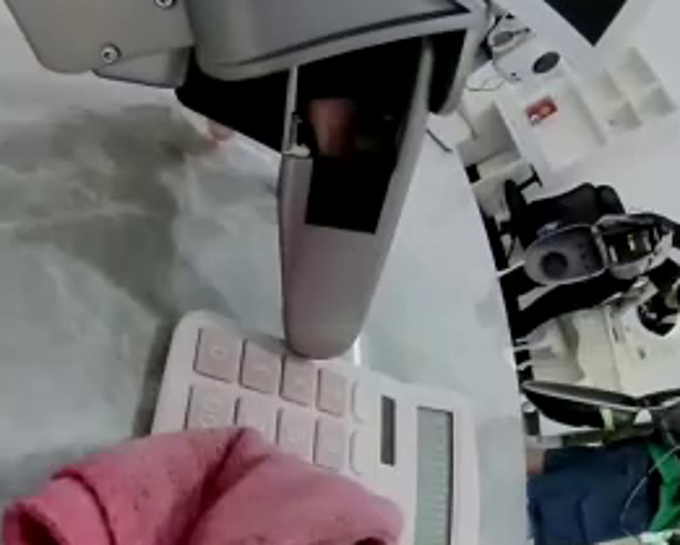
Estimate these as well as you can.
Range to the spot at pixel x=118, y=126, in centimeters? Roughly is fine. Maybe 16 cm.
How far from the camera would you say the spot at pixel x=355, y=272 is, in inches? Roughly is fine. Its depth is about 5 in.
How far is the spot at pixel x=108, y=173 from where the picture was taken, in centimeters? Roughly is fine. I'd estimate 14 cm.
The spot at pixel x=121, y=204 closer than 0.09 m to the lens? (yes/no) no
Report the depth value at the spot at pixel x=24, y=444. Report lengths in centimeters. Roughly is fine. Depth: 8 cm.
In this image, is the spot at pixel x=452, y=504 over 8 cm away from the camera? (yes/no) yes
